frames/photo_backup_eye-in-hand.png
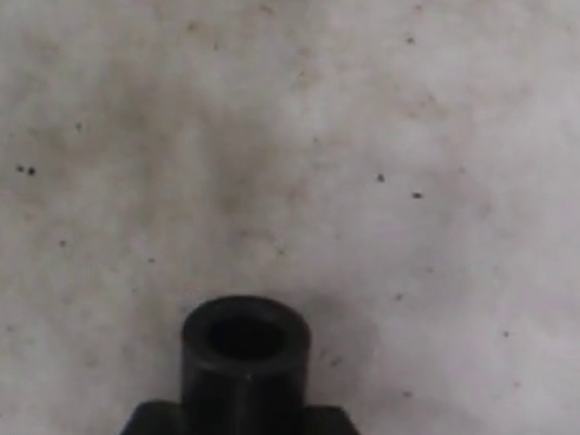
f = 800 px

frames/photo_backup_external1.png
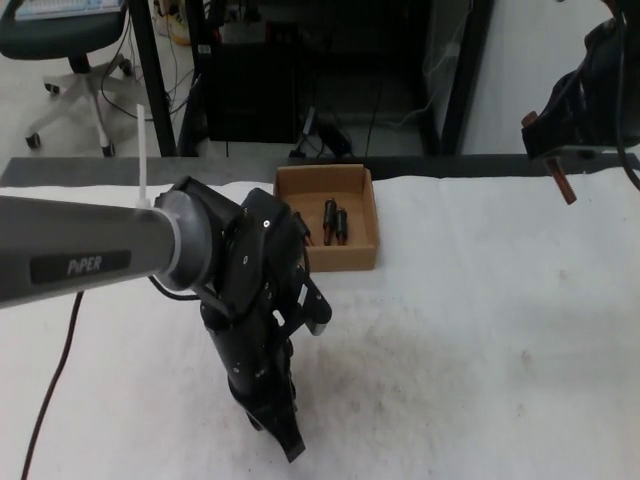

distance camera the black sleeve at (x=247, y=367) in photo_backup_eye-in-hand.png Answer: 103 millimeters.
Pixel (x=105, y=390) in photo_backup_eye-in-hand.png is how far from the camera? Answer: 122 millimeters.
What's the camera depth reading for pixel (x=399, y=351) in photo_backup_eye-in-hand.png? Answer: 129 millimeters.
